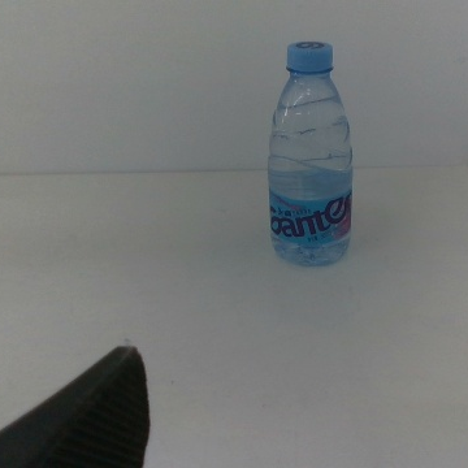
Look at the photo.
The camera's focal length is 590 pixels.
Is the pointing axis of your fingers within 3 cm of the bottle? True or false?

true

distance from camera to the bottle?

It's 41.6 cm away.

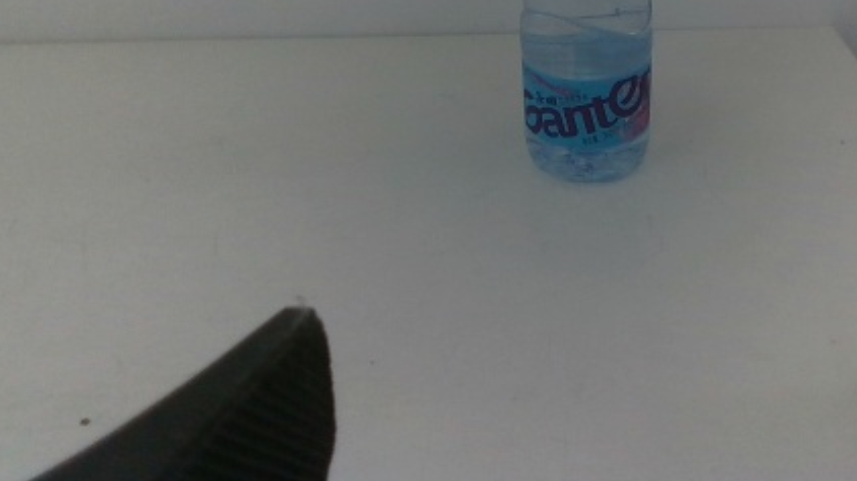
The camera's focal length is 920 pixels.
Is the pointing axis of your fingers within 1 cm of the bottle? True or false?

false

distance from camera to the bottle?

It's 41.7 cm away.

